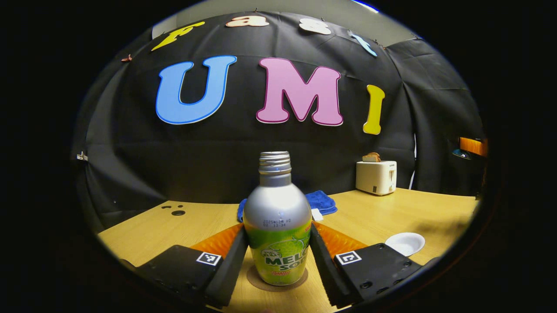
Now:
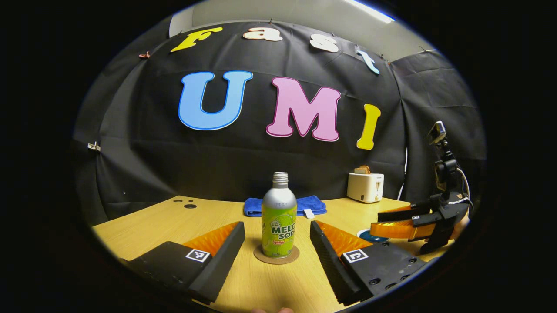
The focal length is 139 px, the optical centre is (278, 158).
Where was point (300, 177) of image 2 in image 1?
[302, 170]
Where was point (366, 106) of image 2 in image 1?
[369, 87]
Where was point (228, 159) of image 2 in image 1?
[215, 155]
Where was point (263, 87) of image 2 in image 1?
[250, 70]
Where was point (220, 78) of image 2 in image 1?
[200, 65]
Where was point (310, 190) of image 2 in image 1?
[314, 184]
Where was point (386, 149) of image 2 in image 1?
[394, 134]
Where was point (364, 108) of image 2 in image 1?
[367, 89]
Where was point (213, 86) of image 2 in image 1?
[193, 75]
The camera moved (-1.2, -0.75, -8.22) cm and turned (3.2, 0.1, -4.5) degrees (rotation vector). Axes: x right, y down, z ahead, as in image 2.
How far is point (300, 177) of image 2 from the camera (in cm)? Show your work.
Match in image 1: (302, 170)
Lens distortion: small
Without the rotation = (302, 170) rotated by (-3.2, -0.1, 4.5) degrees = (301, 180)
Parallax in y = 180 - 177 = 3 px, too small to triangulate
Depth ≈ 52.7 cm
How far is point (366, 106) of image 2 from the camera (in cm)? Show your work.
Match in image 1: (369, 87)
Lens distortion: too large to triangulate
Depth ≈ 55.7 cm
